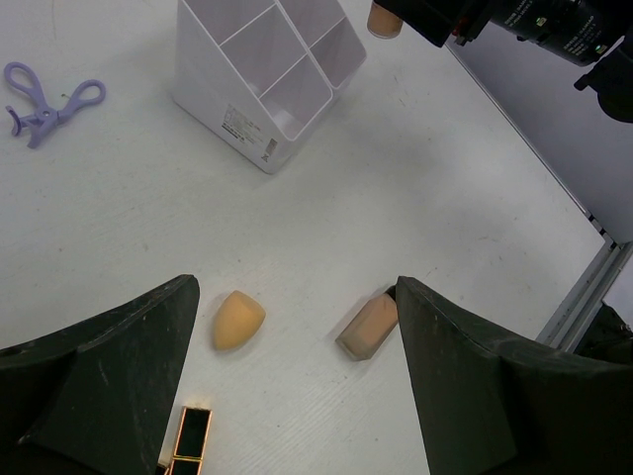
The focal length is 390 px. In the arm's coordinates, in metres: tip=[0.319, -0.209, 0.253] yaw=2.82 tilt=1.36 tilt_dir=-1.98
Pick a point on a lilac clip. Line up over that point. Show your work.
Lilac clip: at (46, 118)
Spot straight below the gripper: (206, 367)
Gap right in the picture ≈ -0.179 m
Gap up in the picture ≈ 0.213 m
Picture right, in the arm's axes = (cos(yaw), sin(yaw)) = (cos(2.82), sin(2.82)) = (-0.949, 0.316)
Picture up, in the arm's axes = (-sin(yaw), cos(yaw)) = (-0.316, -0.949)
Move = gap right × picture right + gap up × picture up = -0.179 × (-0.949, 0.316) + 0.213 × (-0.316, -0.949) = (0.103, -0.259) m
Target = tip + move = (0.319, -0.209) + (0.103, -0.259) = (0.422, -0.468) m
Length of the move = √(0.103² + (-0.259)²) = 0.279 m
Lined up before moving (within 0.02 m)? 0.279 ≥ 0.02, so no
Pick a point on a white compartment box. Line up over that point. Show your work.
White compartment box: at (262, 64)
Spot straight below the gripper: (206, 367)
Gap right in the picture ≈ 0.014 m
Gap up in the picture ≈ 0.322 m
Picture right, in the arm's axes = (cos(yaw), sin(yaw)) = (cos(2.82), sin(2.82)) = (-0.949, 0.316)
Picture up, in the arm's axes = (-sin(yaw), cos(yaw)) = (-0.316, -0.949)
Move = gap right × picture right + gap up × picture up = 0.014 × (-0.949, 0.316) + 0.322 × (-0.316, -0.949) = (-0.115, -0.301) m
Target = tip + move = (0.319, -0.209) + (-0.115, -0.301) = (0.204, -0.510) m
Length of the move = √((-0.115)² + (-0.301)²) = 0.322 m
Lined up before moving (within 0.02 m)? 0.322 ≥ 0.02, so no
